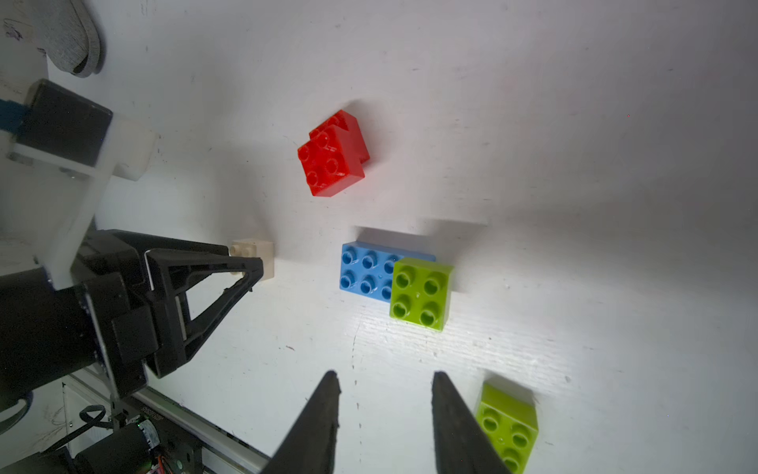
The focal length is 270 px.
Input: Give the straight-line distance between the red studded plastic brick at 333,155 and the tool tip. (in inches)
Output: 5 inches
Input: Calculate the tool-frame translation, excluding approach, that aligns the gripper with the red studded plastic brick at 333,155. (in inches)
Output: 1 inch to the left / 2 inches up
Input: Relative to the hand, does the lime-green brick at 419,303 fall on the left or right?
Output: right
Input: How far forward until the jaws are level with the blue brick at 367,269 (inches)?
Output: 3 inches
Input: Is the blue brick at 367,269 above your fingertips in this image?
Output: yes
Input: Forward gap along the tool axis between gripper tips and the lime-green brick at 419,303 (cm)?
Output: 5 centimeters
